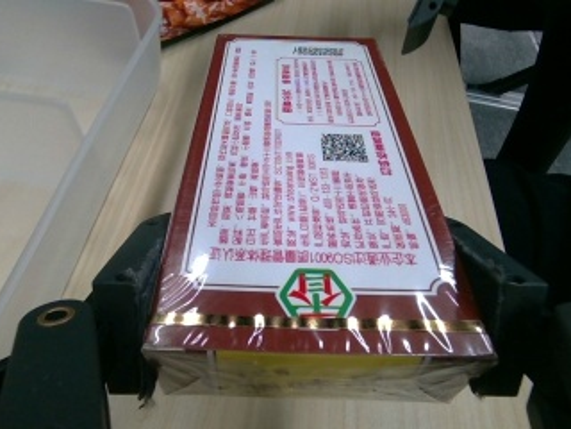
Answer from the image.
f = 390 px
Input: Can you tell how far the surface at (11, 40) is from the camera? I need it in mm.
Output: 214
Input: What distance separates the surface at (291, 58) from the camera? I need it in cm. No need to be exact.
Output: 15
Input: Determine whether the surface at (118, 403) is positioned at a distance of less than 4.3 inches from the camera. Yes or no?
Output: No.
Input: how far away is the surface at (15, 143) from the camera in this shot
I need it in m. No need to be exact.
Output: 0.17
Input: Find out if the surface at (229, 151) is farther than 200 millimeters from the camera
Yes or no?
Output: No.
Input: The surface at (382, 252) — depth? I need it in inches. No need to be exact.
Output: 3
